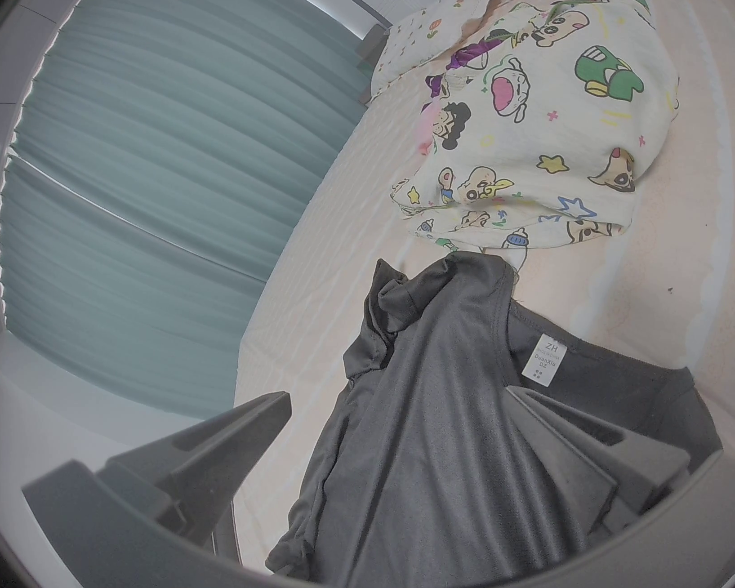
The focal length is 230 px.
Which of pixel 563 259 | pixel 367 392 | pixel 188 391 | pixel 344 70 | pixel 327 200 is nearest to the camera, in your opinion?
pixel 563 259

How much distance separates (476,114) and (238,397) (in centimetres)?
119.1

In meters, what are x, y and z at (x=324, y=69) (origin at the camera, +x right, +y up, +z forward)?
(-0.299, 1.355, 1.051)

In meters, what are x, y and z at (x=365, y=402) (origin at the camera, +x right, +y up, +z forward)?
(-0.004, -0.127, 0.262)

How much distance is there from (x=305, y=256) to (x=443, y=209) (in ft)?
1.853

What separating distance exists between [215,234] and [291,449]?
137.1 cm

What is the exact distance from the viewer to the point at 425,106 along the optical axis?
385mm

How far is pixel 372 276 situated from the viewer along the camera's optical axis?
35.7 centimetres

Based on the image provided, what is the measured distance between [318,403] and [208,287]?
4.797 feet

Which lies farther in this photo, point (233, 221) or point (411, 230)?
point (233, 221)

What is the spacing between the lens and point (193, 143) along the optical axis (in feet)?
3.276

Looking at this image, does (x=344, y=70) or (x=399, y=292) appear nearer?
(x=399, y=292)

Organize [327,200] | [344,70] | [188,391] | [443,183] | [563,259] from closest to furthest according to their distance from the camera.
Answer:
[563,259] < [443,183] < [327,200] < [344,70] < [188,391]

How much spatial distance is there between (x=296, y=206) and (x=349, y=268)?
1163 millimetres

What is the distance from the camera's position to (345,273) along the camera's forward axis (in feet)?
1.437

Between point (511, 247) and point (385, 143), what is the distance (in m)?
0.511

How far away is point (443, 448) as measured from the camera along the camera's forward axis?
6.55 inches

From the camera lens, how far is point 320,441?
0.310 m

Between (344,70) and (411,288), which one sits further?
(344,70)

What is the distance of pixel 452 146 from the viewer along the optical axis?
7.13 inches

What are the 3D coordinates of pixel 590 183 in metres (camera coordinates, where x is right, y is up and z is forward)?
(0.155, 0.076, 0.108)

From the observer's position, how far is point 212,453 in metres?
0.050

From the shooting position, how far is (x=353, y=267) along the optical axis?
42.0 cm
